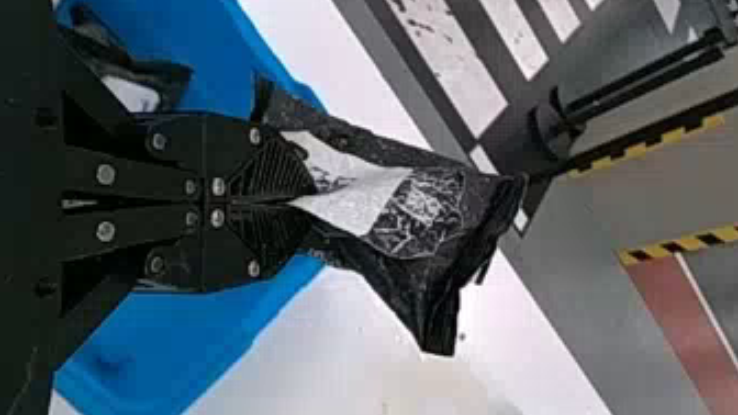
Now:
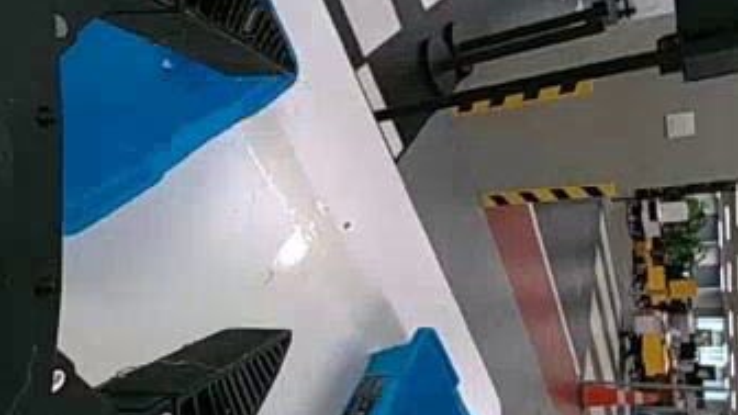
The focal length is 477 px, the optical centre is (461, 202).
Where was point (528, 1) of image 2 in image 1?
[633, 45]
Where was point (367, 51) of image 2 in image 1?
[478, 133]
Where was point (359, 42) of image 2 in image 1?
[469, 128]
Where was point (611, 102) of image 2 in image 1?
out of view
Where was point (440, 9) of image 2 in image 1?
[542, 76]
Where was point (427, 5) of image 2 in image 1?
[529, 76]
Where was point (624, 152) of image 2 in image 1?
out of view
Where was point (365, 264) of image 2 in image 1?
[487, 376]
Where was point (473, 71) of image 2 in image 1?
[586, 129]
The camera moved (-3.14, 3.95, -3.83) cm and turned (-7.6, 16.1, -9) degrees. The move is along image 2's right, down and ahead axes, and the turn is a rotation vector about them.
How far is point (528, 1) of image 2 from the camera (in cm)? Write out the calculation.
Same point in image 1: (633, 45)
Lens distortion: small
With the camera's turn undone = (633, 45) rotated by (7.6, -16.1, 9) degrees = (524, 3)
Disparity in x = 524 - 528 = -4 px, too small to triangulate
Estimated depth ≈ 458.6 cm
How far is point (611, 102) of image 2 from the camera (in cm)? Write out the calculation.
Same point in image 1: out of view, so can't triangulate
Estimated depth ≈ 236.2 cm
